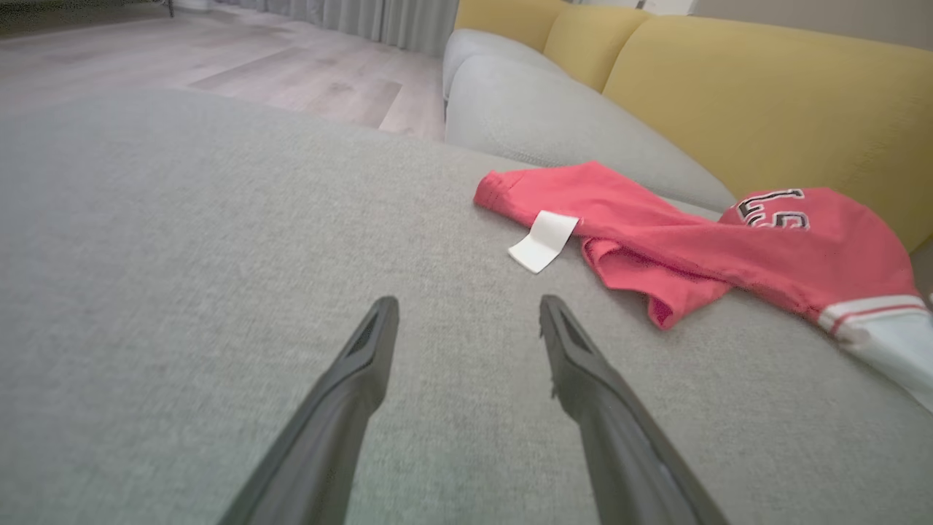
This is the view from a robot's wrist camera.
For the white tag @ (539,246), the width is 26 mm.
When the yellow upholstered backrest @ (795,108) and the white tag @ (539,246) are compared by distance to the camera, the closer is the white tag.
